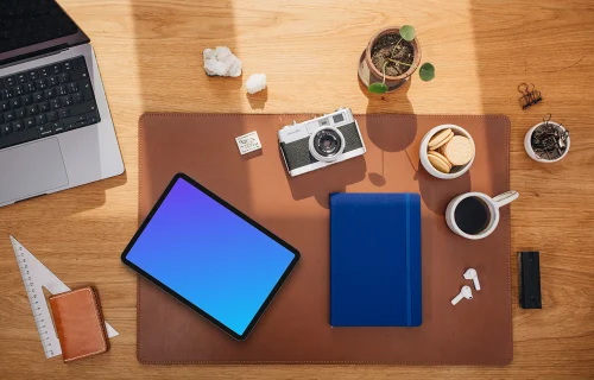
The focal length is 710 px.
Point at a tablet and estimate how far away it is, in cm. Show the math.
Pixel: (209, 257)
Edge pixels: (147, 216), (271, 297)
Apparent size = √((271 - 147)² + (297 - 216)²) = 148 px
Physical size ≈ 23.8 cm
Distance = focal length · physical size / apparent size = 710 · 23.8 / 148 = 114.2 cm
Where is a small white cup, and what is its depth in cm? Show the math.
Pixel: (491, 207)
Edge pixels: (448, 223), (518, 196)
Apparent size = √((518 - 448)² + (223 - 196)²) = 75 px
Physical size ≈ 12.0 cm
Distance = focal length · physical size / apparent size = 710 · 12.0 / 75 = 113.6 cm
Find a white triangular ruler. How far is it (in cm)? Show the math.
Pixel: (38, 299)
Edge pixels: (12, 236), (61, 353)
Apparent size = √((61 - 12)² + (353 - 236)²) = 127 px
Physical size ≈ 20.7 cm
Distance = focal length · physical size / apparent size = 710 · 20.7 / 127 = 115.7 cm
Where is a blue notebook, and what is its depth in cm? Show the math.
Pixel: (376, 260)
Edge pixels: (374, 194), (376, 325)
Apparent size = √((376 - 374)² + (325 - 194)²) = 131 px
Physical size ≈ 21.5 cm
Distance = focal length · physical size / apparent size = 710 · 21.5 / 131 = 116.5 cm
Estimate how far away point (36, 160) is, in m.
1.151
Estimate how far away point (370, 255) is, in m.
1.163
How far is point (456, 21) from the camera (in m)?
1.196
